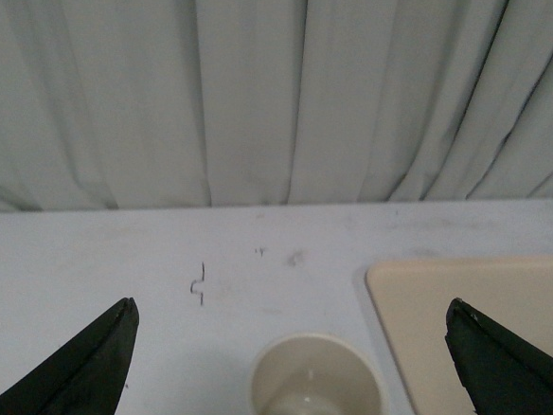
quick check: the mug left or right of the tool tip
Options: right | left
right
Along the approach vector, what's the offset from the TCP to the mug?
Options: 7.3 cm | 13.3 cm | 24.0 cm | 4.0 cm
13.3 cm
